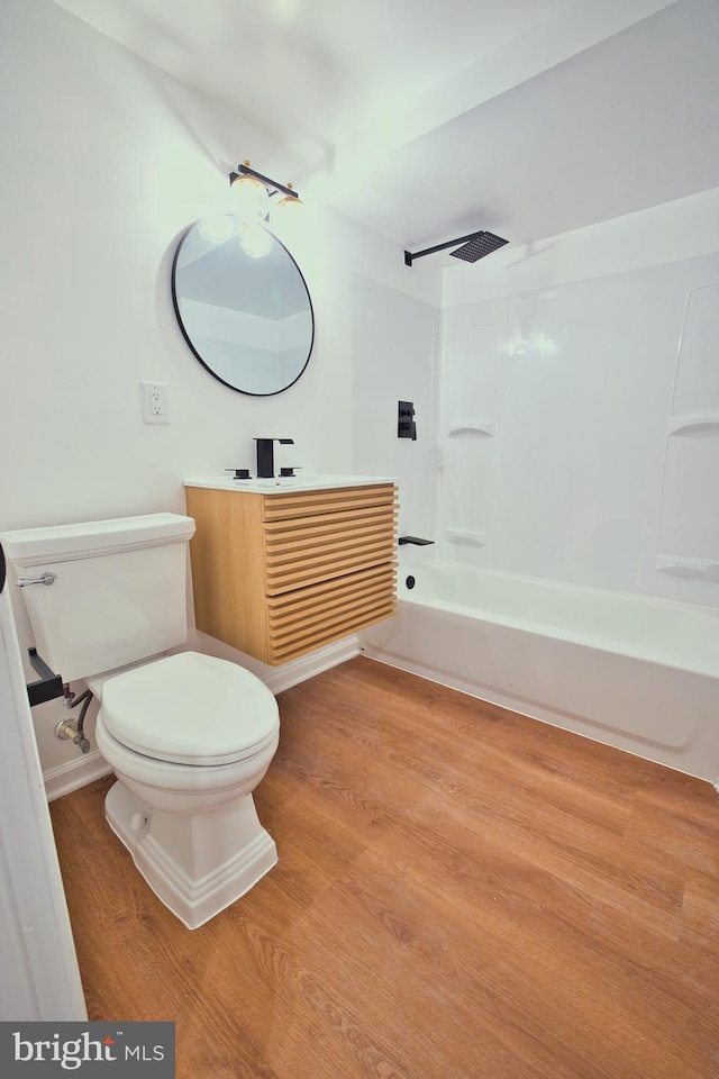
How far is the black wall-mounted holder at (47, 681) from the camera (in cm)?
78.7
